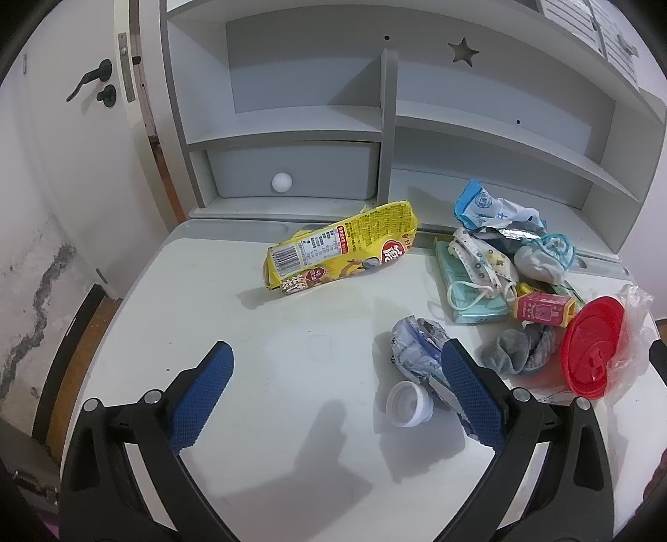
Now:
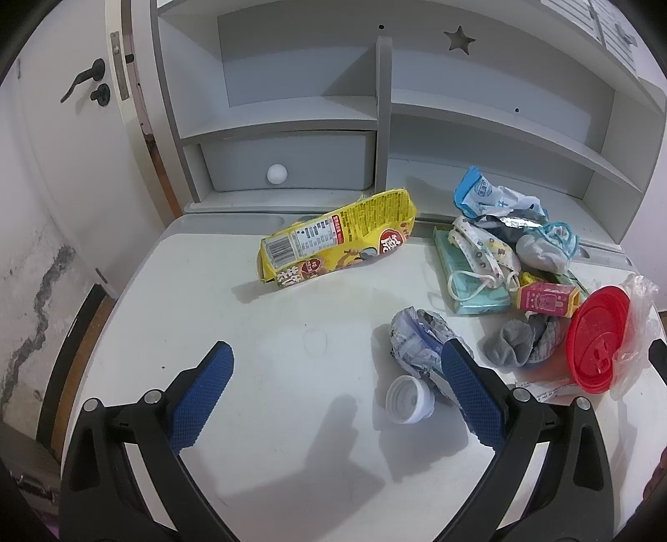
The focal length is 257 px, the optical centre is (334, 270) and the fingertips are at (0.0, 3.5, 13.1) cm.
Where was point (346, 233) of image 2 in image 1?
[350, 244]
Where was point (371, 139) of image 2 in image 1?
[375, 150]
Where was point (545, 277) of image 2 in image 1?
[541, 287]
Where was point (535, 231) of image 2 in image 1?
[533, 243]
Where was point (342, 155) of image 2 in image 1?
[346, 165]
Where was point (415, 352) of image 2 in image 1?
[415, 359]
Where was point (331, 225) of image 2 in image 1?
[336, 236]
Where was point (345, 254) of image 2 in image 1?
[349, 263]
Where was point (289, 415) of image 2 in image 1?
[294, 417]
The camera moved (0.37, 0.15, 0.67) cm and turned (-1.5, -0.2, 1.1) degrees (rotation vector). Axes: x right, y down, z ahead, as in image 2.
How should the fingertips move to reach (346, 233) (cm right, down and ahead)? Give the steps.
Same point in image 1: (350, 244)
Lens distortion: small
Corrected for the turn = (350, 244) rotated by (1.5, 0.2, -1.1) degrees = (350, 237)
Shift in x = 350 − 346 = 4 px, too small to triangulate
Depth by eye ≈ 19.4 cm
Right of the camera = (x − centre x) × depth ÷ focal length = (346 − 334) × 19.4 ÷ 257 = 0.9 cm
Down from the camera = (y − centre y) × depth ÷ focal length = (233 − 270) × 19.4 ÷ 257 = -2.8 cm
From the fingertips = (right, down, depth) − fingertips = (0.9, -2.8, 19.4) − (0.0, 3.5, 13.1) = (0.9, -6.3, 6.3) cm
Is that point where the fingertips would close? no
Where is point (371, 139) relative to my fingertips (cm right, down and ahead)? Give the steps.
Same point in image 1: (375, 150)
Lens distortion: too large to triangulate
Depth by eye ≈ 25.2 cm
Right of the camera ≈ 4.1 cm
Down from the camera ≈ -14.3 cm
From the fingertips = (right, down, depth) − fingertips = (4.1, -14.3, 25.2) − (0.0, 3.5, 13.1) = (4.1, -17.8, 12.1) cm
Is that point where the fingertips would close? no
